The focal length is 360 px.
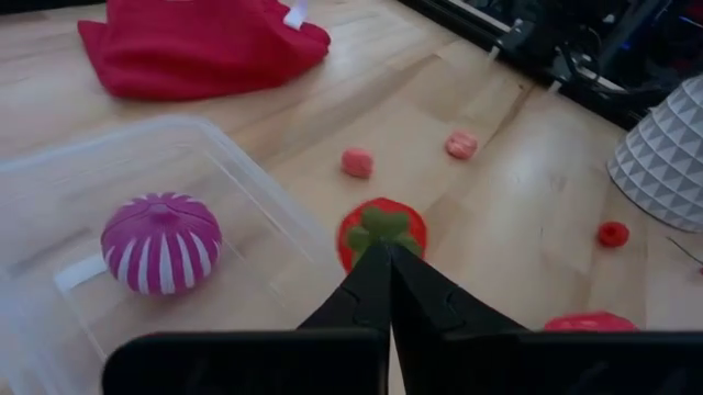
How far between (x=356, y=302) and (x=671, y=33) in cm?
348.7

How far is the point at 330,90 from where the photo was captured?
0.375m

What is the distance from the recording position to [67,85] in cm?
27.4

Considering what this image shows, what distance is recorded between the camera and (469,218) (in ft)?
0.992

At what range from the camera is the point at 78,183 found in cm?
22.2

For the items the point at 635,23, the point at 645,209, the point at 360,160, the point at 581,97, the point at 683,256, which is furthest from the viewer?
the point at 635,23

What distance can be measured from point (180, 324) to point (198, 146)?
139 mm

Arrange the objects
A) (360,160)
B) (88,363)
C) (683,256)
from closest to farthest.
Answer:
(88,363) → (360,160) → (683,256)

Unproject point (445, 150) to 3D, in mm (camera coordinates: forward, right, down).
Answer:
(361, 93, -51)

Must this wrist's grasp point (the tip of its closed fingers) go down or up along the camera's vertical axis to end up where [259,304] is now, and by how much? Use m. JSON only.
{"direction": "down", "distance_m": 0.041}

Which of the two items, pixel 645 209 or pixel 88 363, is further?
pixel 645 209

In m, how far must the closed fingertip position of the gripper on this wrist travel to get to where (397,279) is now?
0.024

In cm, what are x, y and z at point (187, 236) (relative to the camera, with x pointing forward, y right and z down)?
(17.3, -8.1, 1.7)

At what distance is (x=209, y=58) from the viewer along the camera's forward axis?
292 mm

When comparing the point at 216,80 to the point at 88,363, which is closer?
the point at 88,363

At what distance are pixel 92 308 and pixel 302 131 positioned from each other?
20.1cm

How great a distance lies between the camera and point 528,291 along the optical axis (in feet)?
0.878

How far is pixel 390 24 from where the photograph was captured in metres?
0.545

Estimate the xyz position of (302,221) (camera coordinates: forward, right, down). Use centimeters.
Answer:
(25.2, -3.6, 1.4)

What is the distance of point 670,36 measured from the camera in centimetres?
248.2

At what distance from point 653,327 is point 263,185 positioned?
1.067 ft

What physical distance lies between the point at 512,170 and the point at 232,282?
0.299m

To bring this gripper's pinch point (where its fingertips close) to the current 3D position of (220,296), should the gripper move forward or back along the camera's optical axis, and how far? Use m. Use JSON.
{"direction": "forward", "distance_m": 0.090}

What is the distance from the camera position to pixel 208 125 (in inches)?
11.38

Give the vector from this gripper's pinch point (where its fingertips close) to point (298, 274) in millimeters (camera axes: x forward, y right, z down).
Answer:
(114, -45, 27)

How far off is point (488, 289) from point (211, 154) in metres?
0.229

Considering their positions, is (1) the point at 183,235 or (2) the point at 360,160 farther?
(2) the point at 360,160
